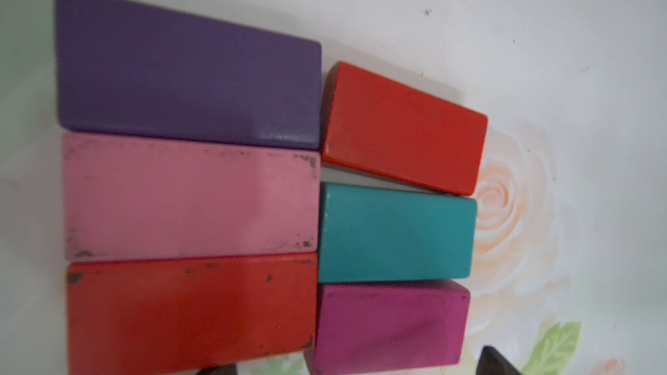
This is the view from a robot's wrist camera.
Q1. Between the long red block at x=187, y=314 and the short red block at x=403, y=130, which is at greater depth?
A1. the short red block

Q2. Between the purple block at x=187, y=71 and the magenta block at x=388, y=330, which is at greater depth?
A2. the magenta block

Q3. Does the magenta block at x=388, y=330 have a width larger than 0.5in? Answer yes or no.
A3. yes

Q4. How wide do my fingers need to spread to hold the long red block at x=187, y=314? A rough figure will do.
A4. about 3cm

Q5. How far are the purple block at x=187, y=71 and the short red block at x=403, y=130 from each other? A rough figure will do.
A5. about 6cm

